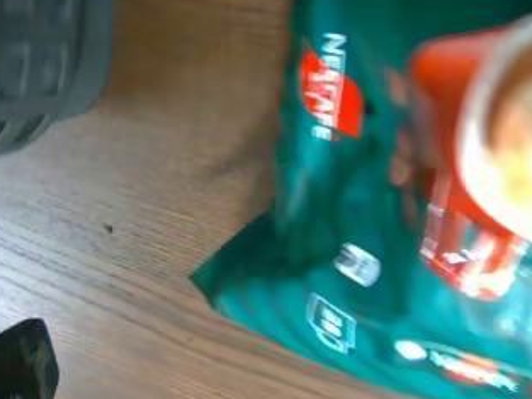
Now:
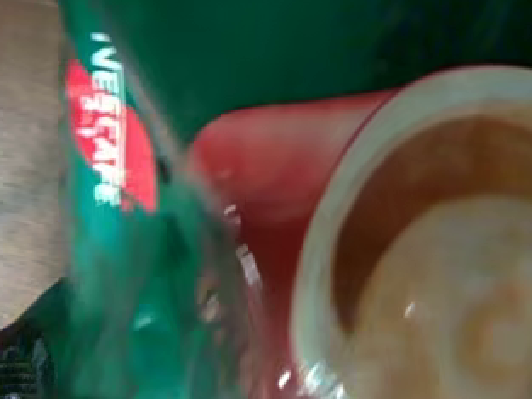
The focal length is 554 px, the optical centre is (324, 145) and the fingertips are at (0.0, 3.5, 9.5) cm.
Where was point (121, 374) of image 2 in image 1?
[333, 229]
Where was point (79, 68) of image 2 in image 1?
[311, 55]
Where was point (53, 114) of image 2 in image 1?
[263, 107]
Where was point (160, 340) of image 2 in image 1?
[360, 207]
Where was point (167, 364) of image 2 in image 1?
[365, 219]
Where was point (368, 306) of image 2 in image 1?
[502, 134]
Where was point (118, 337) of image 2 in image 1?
[327, 211]
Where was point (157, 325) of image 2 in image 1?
[357, 197]
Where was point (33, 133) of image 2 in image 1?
[247, 120]
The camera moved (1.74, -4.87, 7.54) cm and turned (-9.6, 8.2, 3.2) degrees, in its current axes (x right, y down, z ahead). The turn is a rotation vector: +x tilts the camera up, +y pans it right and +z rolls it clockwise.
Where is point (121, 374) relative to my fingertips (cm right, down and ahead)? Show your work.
Same point in image 1: (333, 229)
Lens distortion: small
Corrected for the turn = (333, 229) rotated by (9.6, -8.2, -3.2) degrees = (256, 137)
Parallax in y = 137 − 374 = -237 px
Pixels from centre = 137 − 145 = -8 px
Depth = (focal length × move down − pixels from centre × move ahead) ÷ parallax = (554 × (-4.87) − (-8) × 7.54) ÷ (-237) = (-2697.98 − (-60.32)) ÷ (-237) = -2637.66 ÷ (-237) = 11.1 cm
Right of the camera = (x − centre x) × depth ÷ focal length = (121 − 324) × 11.1 ÷ 554 = -4.1 cm
Down from the camera = (y − centre y) × depth ÷ focal length = (374 − 145) × 11.1 ÷ 554 = 4.6 cm
From the fingertips = (right, down, depth) − fingertips = (-4.1, 4.6, 11.1) − (0.0, 3.5, 9.5) = (-4.1, 1.1, 1.6) cm
Between the fingers? maybe
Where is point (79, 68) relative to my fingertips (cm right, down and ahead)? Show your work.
Same point in image 1: (311, 55)
Lens distortion: small
Corrected for the turn = (311, 55) rotated by (9.6, -8.2, -3.2) degrees = (220, -43)
Parallax in x = 220 − 79 = 141 px
Pixels from centre = 220 − 324 = -104 px
Depth = (focal length × move right − pixels from centre × move ahead) ÷ parallax = (554 × 1.74 − (-104) × 7.54) ÷ 141 = (963.96 − (-784.16)) ÷ 141 = 1748.12 ÷ 141 = 12.4 cm
Right of the camera = (x − centre x) × depth ÷ focal length = (79 − 324) × 12.4 ÷ 554 = -5.5 cm
Down from the camera = (y − centre y) × depth ÷ focal length = (68 − 145) × 12.4 ÷ 554 = -1.7 cm
From the fingertips = (right, down, depth) − fingertips = (-5.5, -1.7, 12.4) − (0.0, 3.5, 9.5) = (-5.5, -5.2, 2.9) cm
Between the fingers? no
